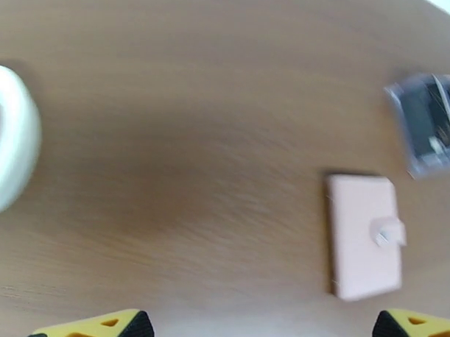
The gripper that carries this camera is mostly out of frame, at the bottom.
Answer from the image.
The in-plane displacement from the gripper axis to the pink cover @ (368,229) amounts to 3.4 inches right and 3.3 inches down.
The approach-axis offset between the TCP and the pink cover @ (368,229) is 6.0 inches.
